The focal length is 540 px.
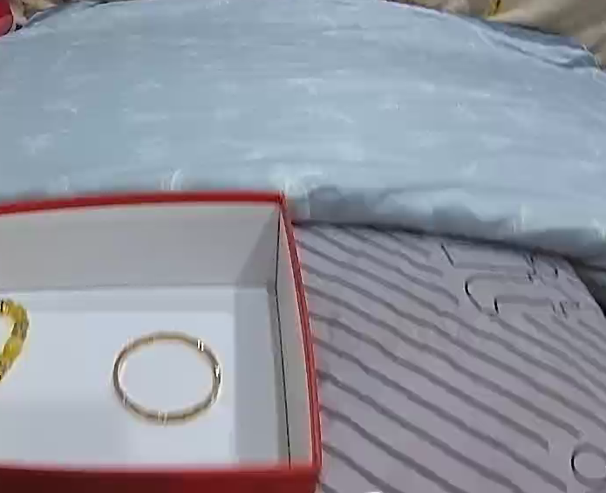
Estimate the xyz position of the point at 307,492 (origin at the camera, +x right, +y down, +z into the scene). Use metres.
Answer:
(0.003, 0.079, 0.164)

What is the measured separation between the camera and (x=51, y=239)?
304mm

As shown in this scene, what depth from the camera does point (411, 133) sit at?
50.5cm

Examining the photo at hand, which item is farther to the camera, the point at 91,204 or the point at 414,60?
the point at 414,60

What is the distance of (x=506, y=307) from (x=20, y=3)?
111.2 cm

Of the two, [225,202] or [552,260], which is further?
[552,260]

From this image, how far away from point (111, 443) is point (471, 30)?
1.048 meters

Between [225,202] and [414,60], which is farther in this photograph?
[414,60]

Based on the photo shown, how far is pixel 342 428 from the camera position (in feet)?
0.819

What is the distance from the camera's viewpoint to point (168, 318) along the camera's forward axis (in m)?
0.308

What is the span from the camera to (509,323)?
332 mm

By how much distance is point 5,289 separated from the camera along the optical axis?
31.5 cm

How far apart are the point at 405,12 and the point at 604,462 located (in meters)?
0.938

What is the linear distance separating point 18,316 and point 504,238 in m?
0.350

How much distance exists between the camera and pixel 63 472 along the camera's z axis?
145 mm

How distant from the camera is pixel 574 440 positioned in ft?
0.839

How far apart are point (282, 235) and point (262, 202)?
2.2 centimetres

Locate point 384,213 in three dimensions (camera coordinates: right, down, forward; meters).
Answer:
(0.059, -0.025, 0.395)

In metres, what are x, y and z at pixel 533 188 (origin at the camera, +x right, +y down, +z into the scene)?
(0.202, -0.059, 0.445)

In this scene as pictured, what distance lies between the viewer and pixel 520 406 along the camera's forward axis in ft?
0.896

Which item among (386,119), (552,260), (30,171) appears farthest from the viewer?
(386,119)

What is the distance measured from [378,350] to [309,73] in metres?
0.436

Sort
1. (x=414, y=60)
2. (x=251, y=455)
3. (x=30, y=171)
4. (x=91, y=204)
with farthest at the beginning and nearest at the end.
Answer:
(x=414, y=60), (x=30, y=171), (x=91, y=204), (x=251, y=455)
